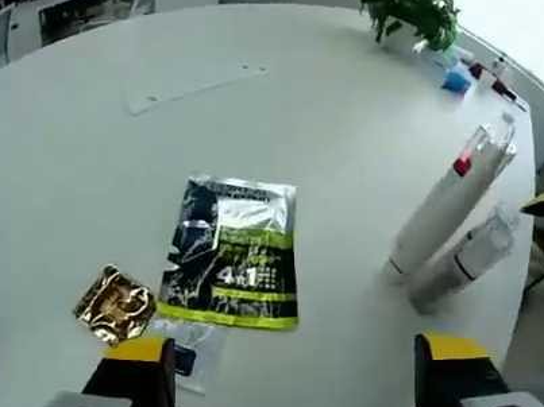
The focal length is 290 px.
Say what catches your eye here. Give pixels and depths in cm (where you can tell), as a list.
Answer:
- potted plant (406, 7): 67.0 cm
- thin flat strip (195, 89): 43.9 cm
- smaller clear bottle (470, 260)
- small clear packet (184, 360)
- gold sachet (115, 303): 21.2 cm

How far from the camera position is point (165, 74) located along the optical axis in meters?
0.46

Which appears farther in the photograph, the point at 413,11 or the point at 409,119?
the point at 413,11

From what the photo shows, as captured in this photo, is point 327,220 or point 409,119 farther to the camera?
point 409,119

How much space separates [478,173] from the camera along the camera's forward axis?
0.16m

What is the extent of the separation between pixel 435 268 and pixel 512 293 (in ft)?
0.65

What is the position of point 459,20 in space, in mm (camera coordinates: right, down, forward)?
(1463, -1500, 1571)

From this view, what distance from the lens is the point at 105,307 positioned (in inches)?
8.17

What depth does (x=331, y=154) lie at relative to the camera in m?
0.38

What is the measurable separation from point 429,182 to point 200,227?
329 millimetres

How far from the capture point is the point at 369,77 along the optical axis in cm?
59.9

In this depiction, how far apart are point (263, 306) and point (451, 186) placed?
180 millimetres

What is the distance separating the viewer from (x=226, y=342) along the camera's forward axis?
0.21 meters

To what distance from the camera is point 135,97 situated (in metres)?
0.41

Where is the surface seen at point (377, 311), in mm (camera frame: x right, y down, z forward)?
(98, 103, 243)

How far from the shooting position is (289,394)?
0.19 metres

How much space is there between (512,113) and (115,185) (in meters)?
1.30

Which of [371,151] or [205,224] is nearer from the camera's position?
[205,224]
